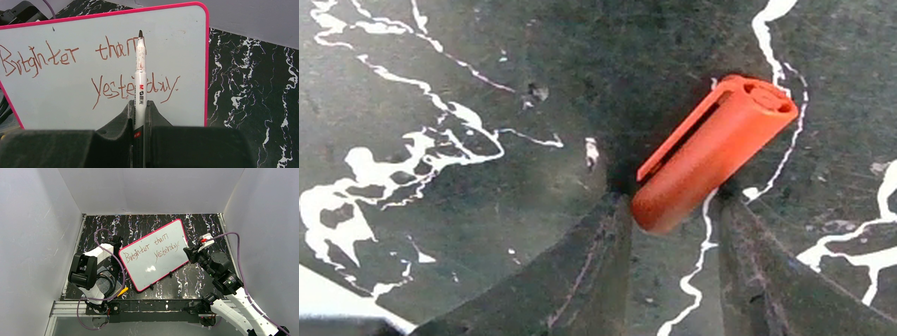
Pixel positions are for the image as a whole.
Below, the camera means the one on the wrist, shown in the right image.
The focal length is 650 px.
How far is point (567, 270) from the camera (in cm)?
9.8
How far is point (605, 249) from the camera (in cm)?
10.9
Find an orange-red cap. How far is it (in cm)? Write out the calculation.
Pixel: (715, 149)
Edge pixels: (681, 123), (730, 178)
Size in the image = √((730 - 681)² + (178 - 123)²) = 74 px
True size ≈ 1.5 cm
Distance = focal length × true size / size in the image = 650 × 1.5 / 74 = 13.2 cm
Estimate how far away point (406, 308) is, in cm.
17.3
